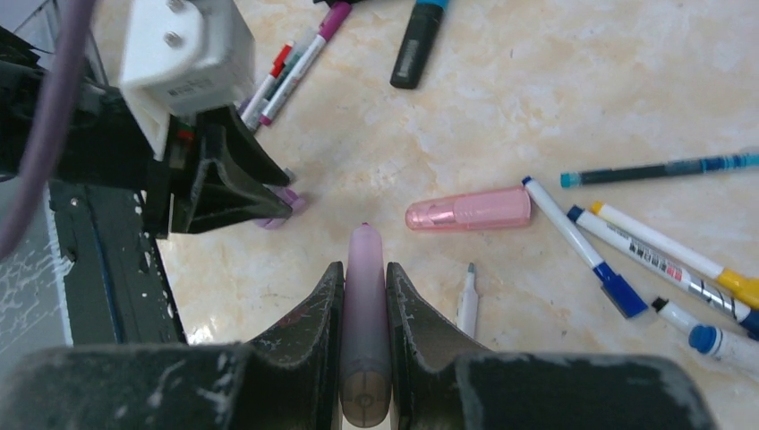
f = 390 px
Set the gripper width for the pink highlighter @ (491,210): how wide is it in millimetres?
25 mm

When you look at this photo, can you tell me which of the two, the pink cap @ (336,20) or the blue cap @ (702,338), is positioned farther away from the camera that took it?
the pink cap

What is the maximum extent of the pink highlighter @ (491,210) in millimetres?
85 mm

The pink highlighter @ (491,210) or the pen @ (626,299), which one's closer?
the pen

